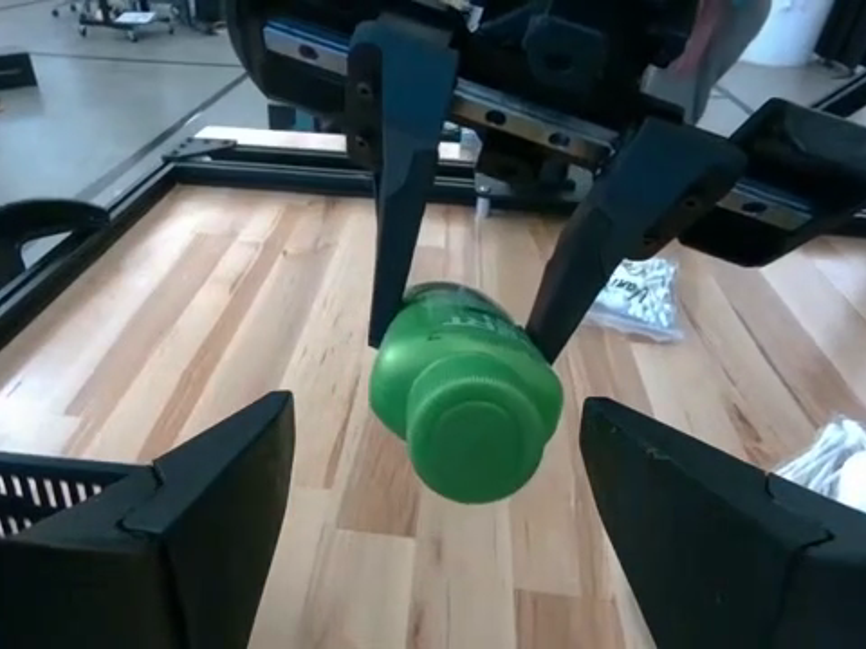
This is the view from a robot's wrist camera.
Someone ordered these by distance from the lens, farthest first: the green bottle at (464, 381), then the white packet at (854, 467). Is that correct or wrong? wrong
To grab the green bottle at (464, 381) from the side while staying clear of the white packet at (854, 467), approach from its right or left side, camera's view? left
After exchanging the two side halves of this picture, would the left half contain the white packet at (854, 467)? yes
